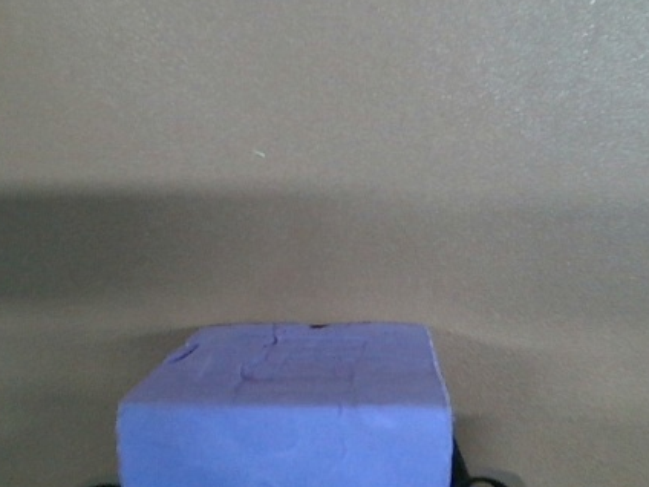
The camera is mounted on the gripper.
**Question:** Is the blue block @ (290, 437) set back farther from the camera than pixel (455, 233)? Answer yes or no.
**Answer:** no

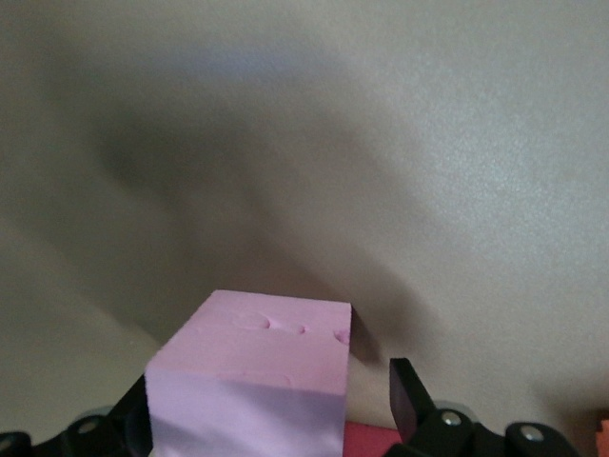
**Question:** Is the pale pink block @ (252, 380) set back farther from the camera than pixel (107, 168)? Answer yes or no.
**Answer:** no

